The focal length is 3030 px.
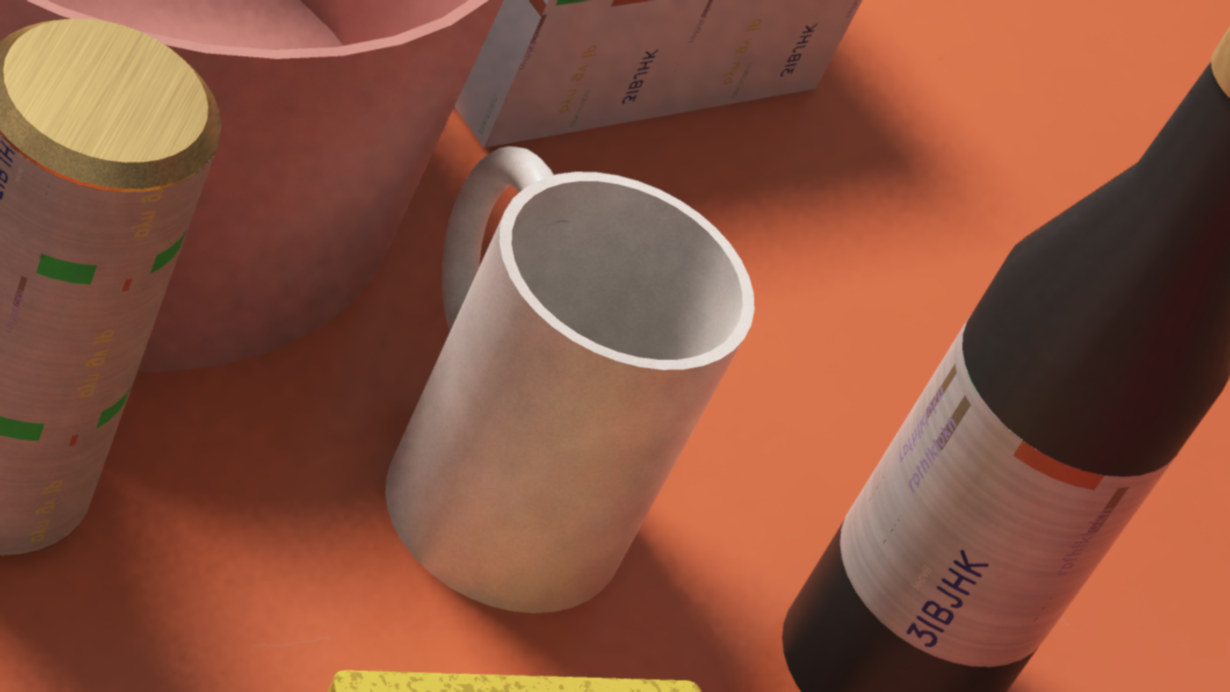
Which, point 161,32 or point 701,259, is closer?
point 701,259

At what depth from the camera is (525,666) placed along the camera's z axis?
30.24 inches

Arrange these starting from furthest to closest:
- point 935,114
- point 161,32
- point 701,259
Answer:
point 935,114 → point 161,32 → point 701,259

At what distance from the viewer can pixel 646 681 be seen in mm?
725

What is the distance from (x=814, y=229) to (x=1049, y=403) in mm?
232

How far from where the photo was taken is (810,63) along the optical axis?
96.4 cm

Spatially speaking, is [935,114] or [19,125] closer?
[19,125]

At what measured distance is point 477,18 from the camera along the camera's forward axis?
0.76 metres

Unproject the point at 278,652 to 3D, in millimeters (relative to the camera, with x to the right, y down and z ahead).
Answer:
(-83, 75, 743)

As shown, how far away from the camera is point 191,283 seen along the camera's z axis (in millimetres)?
769

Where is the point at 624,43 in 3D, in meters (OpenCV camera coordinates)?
(0.003, -0.090, 0.898)

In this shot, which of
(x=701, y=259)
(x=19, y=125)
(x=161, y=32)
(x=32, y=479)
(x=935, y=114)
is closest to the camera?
(x=19, y=125)

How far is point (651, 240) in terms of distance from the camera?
0.77 metres

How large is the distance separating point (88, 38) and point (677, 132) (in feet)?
0.99

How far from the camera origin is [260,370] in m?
0.81

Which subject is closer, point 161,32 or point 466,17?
point 466,17

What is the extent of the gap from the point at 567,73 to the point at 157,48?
23.8 cm

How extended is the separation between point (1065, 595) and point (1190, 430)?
0.201ft

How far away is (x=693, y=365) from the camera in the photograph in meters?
0.72

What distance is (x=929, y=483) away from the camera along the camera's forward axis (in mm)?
740

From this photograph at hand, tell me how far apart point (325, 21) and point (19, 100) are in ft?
0.88

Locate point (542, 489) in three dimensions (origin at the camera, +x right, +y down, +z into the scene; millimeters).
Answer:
(-18, 35, 747)

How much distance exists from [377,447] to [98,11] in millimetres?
168
